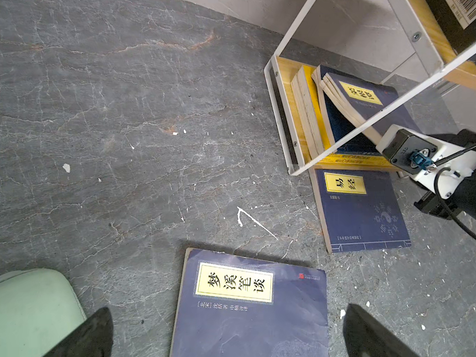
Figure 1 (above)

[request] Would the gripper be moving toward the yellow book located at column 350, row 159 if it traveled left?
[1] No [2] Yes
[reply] [1]
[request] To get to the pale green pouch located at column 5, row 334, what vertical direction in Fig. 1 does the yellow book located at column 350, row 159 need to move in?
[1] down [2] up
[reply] [1]
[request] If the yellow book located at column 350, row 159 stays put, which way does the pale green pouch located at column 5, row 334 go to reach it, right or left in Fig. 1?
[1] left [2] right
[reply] [2]
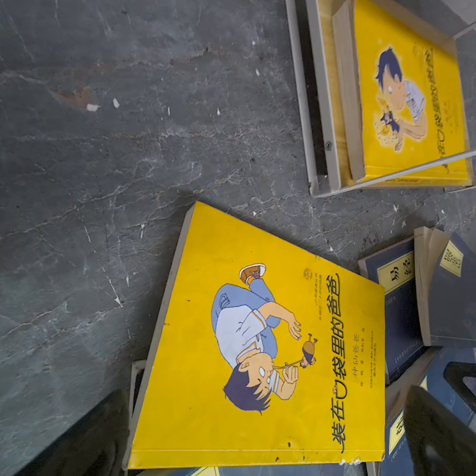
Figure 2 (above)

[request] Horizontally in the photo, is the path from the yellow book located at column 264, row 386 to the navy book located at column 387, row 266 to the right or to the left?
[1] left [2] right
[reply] [2]
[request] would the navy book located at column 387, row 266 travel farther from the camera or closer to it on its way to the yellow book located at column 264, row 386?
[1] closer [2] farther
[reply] [1]
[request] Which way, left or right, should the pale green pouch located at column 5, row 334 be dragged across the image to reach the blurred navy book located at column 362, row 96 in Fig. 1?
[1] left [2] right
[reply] [2]
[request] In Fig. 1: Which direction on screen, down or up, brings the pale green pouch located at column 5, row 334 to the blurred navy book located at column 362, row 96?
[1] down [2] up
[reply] [2]
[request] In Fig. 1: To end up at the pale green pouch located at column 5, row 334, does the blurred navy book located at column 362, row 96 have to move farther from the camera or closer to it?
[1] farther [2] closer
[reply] [2]
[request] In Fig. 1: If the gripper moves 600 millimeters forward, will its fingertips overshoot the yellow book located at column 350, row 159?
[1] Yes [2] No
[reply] [1]
